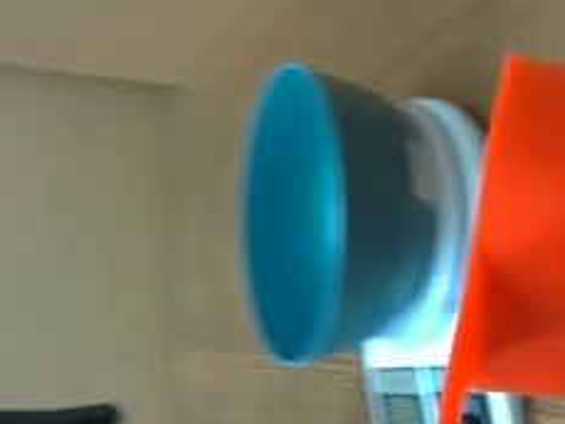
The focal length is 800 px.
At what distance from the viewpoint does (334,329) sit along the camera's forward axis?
0.402m

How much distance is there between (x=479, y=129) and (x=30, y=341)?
2.882 ft

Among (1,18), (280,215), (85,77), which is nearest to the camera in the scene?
(280,215)

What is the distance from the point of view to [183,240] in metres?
1.167

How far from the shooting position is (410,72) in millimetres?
541

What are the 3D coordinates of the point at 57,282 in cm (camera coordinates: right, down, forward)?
(-29.7, 9.8, 118.4)

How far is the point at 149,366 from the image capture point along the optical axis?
1223 millimetres

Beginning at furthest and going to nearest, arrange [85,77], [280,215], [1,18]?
[85,77] > [1,18] > [280,215]

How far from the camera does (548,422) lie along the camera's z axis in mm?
386

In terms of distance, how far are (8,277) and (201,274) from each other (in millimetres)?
272

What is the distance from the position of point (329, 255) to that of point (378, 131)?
14.6 cm

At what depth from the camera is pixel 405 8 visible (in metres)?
0.552

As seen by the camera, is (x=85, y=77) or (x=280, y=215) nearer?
(x=280, y=215)

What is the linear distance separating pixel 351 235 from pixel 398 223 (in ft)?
0.100

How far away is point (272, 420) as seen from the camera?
0.798m

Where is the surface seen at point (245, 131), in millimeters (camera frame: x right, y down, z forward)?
(-35, -86, 901)

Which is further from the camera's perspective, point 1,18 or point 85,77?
point 85,77

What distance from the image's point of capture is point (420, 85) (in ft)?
1.734

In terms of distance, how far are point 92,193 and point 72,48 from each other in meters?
0.231

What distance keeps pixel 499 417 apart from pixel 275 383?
42.3 cm

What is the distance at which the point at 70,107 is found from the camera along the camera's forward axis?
1.187 metres

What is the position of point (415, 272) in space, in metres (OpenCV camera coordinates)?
(0.070, 0.032, 0.416)
